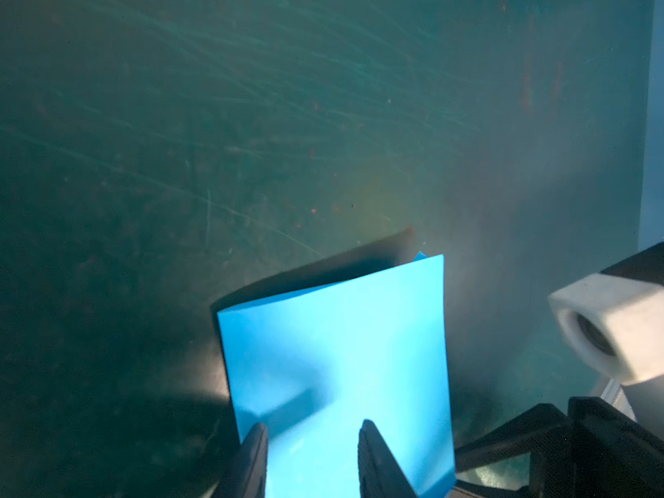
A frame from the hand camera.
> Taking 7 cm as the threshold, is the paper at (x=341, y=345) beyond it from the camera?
yes
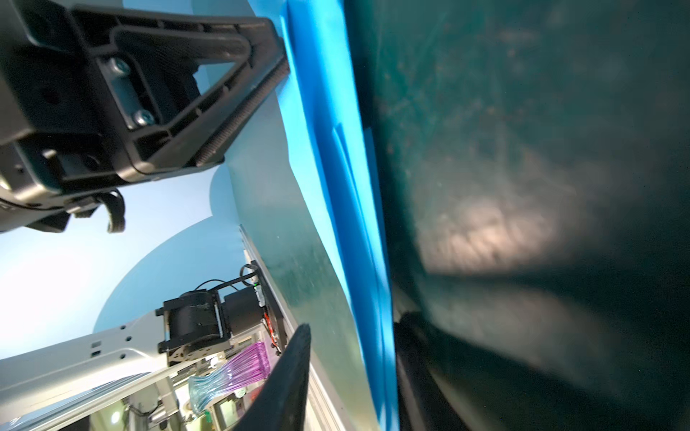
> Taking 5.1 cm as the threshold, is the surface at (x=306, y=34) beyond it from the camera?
yes
